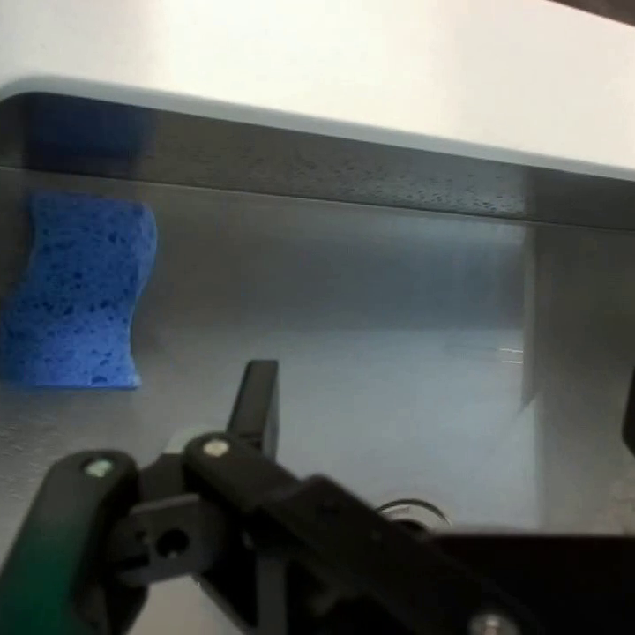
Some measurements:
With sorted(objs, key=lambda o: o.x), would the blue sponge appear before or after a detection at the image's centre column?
before
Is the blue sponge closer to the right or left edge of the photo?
left
